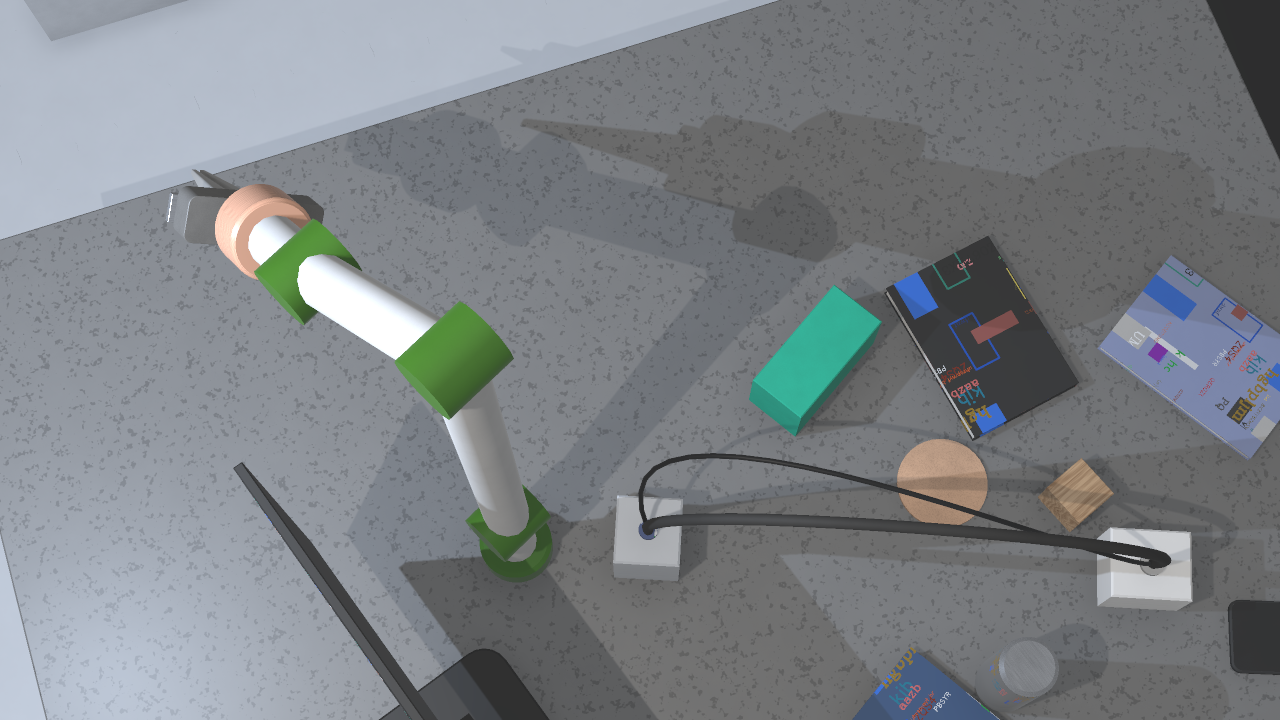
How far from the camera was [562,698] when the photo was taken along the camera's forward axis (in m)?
1.824

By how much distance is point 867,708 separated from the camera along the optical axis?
5.919ft

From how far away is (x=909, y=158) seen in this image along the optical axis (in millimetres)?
1976

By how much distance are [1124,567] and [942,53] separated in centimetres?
56.9

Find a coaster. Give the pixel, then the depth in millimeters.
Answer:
[943, 480], 1878 millimeters

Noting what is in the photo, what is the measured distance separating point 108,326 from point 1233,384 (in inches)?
43.84

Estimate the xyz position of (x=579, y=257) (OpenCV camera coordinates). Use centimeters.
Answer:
(-6.1, -10.3, 194.6)

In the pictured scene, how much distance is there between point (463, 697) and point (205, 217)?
579mm

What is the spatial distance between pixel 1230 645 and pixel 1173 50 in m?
0.618

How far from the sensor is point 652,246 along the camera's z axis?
1.950 metres

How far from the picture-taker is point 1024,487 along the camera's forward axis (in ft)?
6.168

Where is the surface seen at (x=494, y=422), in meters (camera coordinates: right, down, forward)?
(-0.102, 0.044, 1.360)

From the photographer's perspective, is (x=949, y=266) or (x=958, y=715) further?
(x=949, y=266)

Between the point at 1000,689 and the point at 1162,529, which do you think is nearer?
the point at 1000,689

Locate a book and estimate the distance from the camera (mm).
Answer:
(980,338), 1906 mm

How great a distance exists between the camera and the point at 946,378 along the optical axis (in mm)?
1895

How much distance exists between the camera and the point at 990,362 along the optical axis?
1.899 m

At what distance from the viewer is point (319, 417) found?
6.234 ft

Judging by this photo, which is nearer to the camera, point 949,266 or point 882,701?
point 882,701
